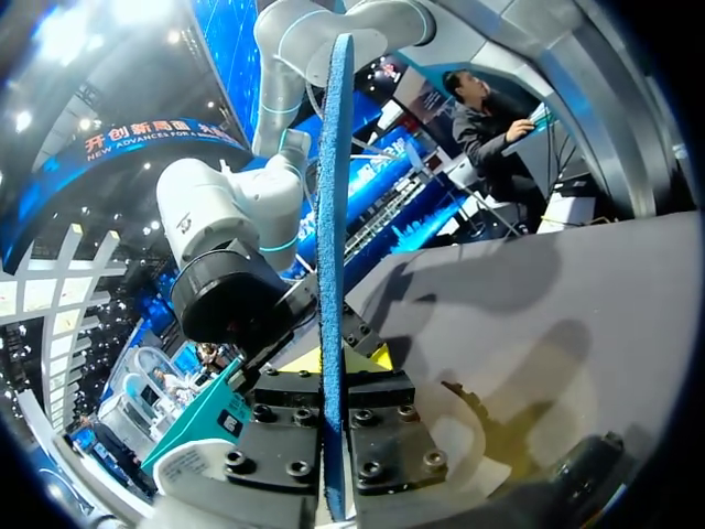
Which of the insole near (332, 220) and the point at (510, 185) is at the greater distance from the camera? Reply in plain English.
Of the two, the insole near (332, 220) and the point at (510, 185), the farther is the point at (510, 185).
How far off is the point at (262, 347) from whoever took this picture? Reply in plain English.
In camera coordinates, the point at (262, 347) has a depth of 0.2 metres.
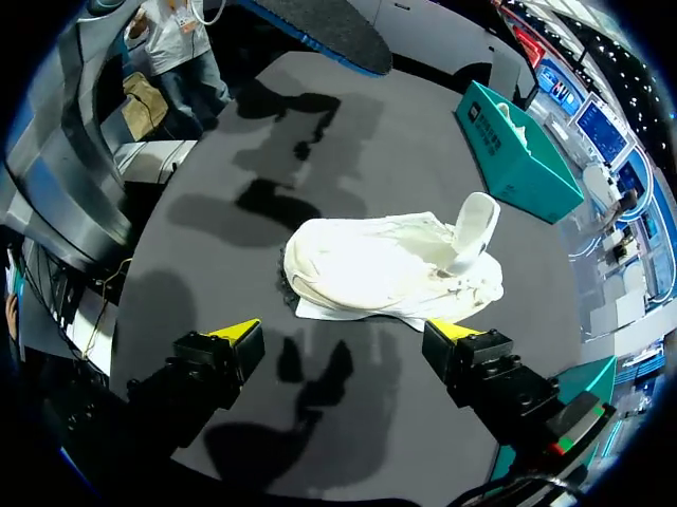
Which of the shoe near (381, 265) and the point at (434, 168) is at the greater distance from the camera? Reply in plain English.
Of the two, the shoe near (381, 265) and the point at (434, 168), the farther is the point at (434, 168).
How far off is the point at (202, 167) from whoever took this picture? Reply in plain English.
In camera coordinates, the point at (202, 167) has a depth of 0.3 metres.
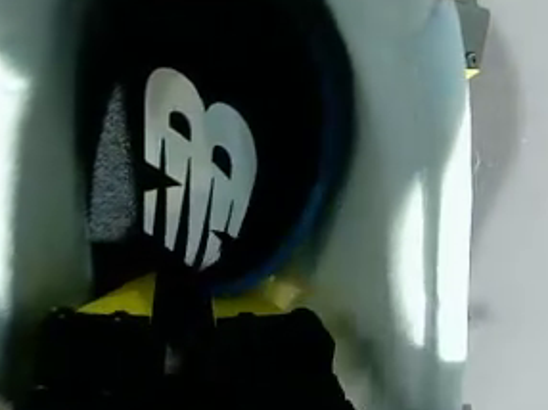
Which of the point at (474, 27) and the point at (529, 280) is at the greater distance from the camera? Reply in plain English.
Of the two, the point at (474, 27) and the point at (529, 280), the farther is the point at (529, 280).
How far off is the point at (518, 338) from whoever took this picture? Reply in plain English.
In camera coordinates, the point at (518, 338) has a depth of 0.2 metres.
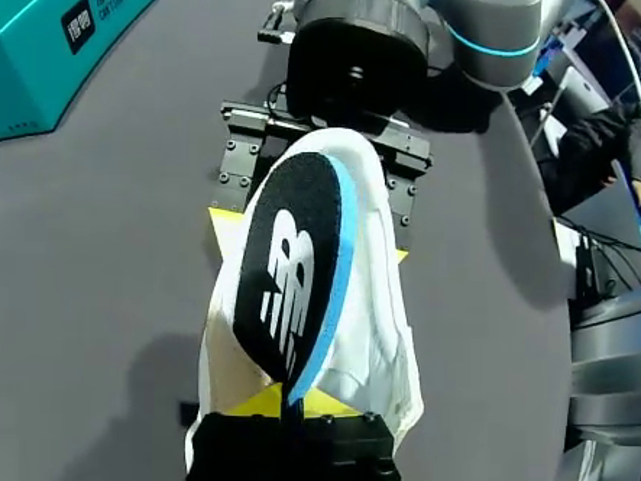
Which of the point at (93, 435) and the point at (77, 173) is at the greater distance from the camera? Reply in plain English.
Of the two, the point at (93, 435) and the point at (77, 173), the farther is the point at (77, 173).
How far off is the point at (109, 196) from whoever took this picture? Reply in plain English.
In camera coordinates, the point at (109, 196) has a depth of 0.2 metres.
